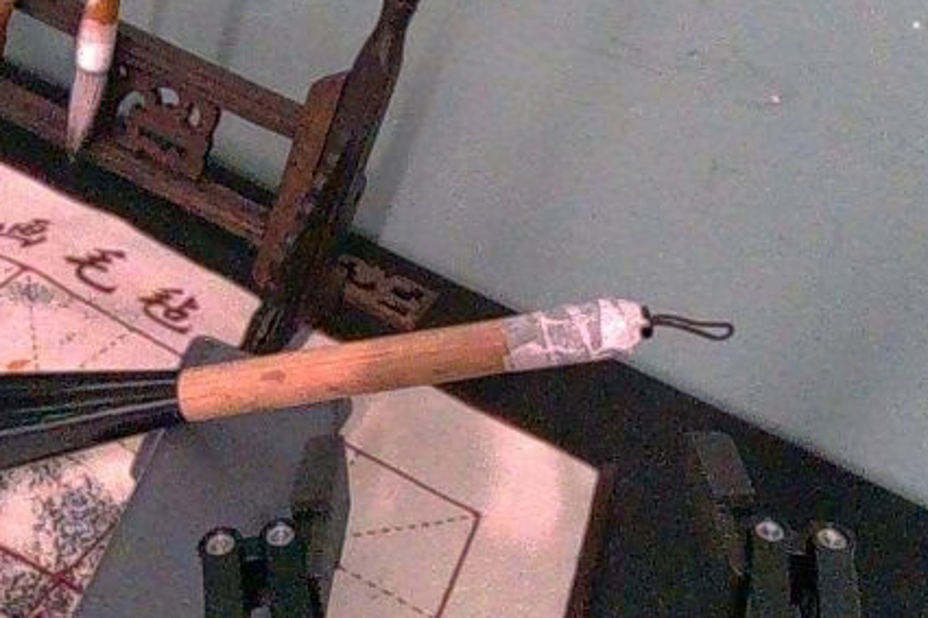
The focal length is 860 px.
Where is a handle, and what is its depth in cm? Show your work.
Pixel: (595, 330)
Opposite edges: (178, 399), (647, 322)
Apparent span = √((647 − 178)² + (399 − 322)²) = 475 px
Real span ≈ 11.6 cm
Distance from the camera = focal length × real span ÷ apparent span = 860 × 11.6 ÷ 475 = 21.0 cm
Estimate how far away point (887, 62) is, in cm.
36.8
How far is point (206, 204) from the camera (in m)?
0.330
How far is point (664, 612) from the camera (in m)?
0.313
